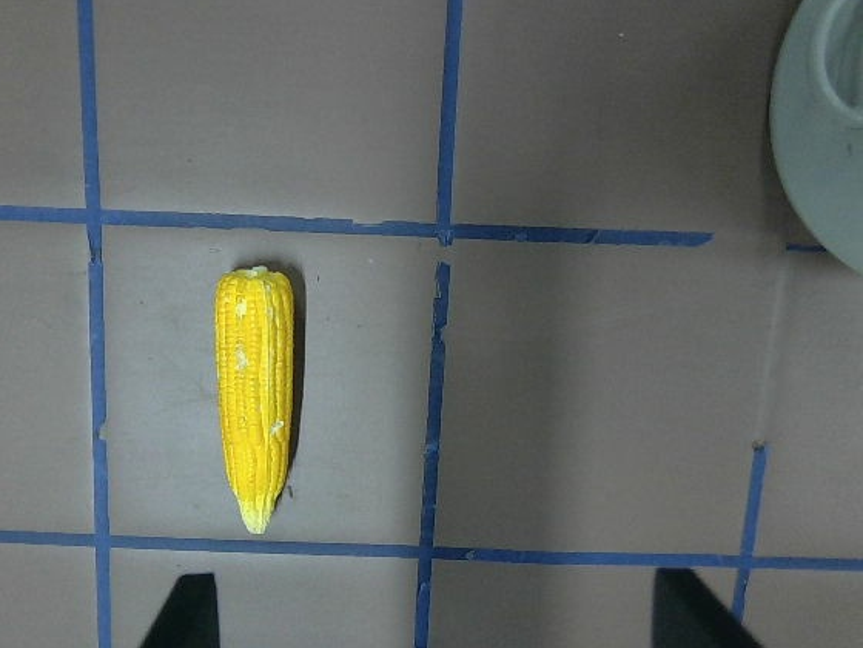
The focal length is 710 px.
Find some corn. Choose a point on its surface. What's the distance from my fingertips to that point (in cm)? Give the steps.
Where the fingertips would meet: at (429, 588), depth ≈ 16.0 cm
Corn: at (255, 304), depth ≈ 44.7 cm
Forward = object depth − fingertip depth = 44.7 − 16.0 = 28.7 cm
Right of the fingertips ≈ -8.7 cm
Down from the fingertips ≈ -7.4 cm
Straight-line distance = √(forward² + right² + down²) = √(28.7² + (-8.7)² + (-7.4)²) = 30.9 cm
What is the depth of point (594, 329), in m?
0.499
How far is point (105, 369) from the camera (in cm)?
50.2
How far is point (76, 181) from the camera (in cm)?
47.7
